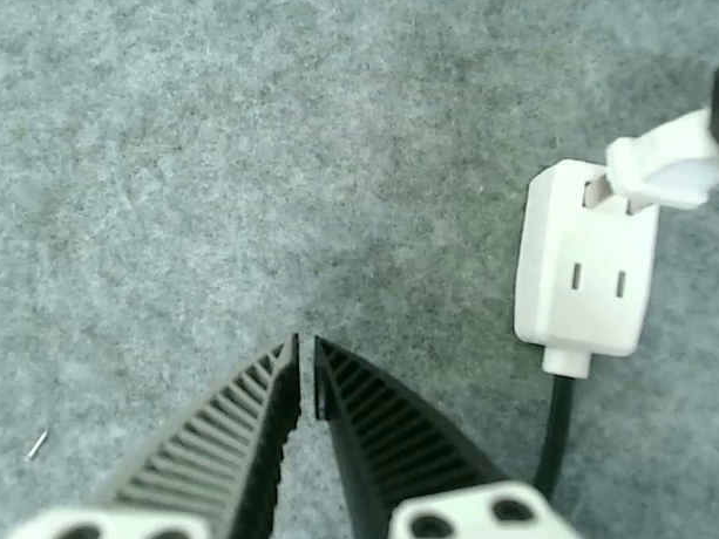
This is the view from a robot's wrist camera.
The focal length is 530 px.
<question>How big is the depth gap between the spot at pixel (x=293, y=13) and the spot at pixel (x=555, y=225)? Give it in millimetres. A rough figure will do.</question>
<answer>31 millimeters.</answer>
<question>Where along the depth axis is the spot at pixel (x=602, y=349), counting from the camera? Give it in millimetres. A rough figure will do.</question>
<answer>138 millimeters.</answer>
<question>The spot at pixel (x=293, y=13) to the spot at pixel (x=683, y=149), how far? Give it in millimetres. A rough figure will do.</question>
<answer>120 millimeters.</answer>
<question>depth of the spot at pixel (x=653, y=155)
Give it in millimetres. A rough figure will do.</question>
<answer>114 millimeters.</answer>
